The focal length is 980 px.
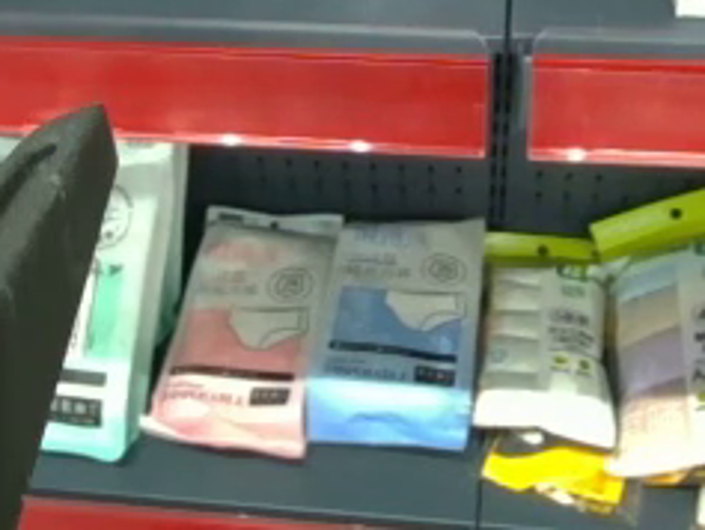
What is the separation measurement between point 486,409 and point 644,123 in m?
0.392

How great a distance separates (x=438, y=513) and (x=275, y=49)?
430mm

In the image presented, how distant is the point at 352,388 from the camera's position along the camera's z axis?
72.2 cm

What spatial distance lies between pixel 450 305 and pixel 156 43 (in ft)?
1.412

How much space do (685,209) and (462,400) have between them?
0.776 feet

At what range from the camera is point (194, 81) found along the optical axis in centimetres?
37.1

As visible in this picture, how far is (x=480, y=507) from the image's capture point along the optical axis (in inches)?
27.68

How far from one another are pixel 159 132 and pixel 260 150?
1.442 ft

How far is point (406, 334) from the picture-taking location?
0.746 meters

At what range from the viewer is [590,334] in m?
0.752

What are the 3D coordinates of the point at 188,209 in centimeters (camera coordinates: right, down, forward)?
(-14.0, -5.0, 86.2)

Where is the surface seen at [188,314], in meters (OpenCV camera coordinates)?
(-0.125, 0.035, 0.778)

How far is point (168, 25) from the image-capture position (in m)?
0.370

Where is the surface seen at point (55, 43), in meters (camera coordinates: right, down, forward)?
(-0.112, -0.084, 0.375)

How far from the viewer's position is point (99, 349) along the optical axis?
735 mm

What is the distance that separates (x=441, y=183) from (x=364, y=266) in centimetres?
9.8

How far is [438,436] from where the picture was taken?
0.716 meters

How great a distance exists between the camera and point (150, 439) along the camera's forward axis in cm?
75.0
